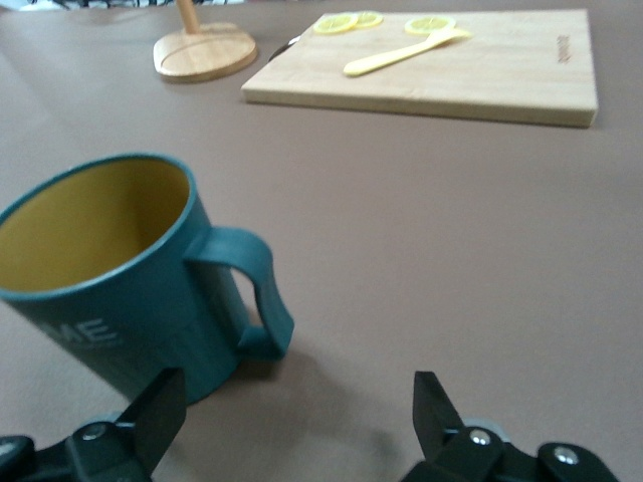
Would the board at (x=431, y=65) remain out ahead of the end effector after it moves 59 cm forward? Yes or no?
no
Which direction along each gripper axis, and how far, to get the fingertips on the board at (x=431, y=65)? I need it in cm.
11.7 cm right, then 22.2 cm up, then 24.6 cm forward
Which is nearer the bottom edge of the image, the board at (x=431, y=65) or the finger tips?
the finger tips
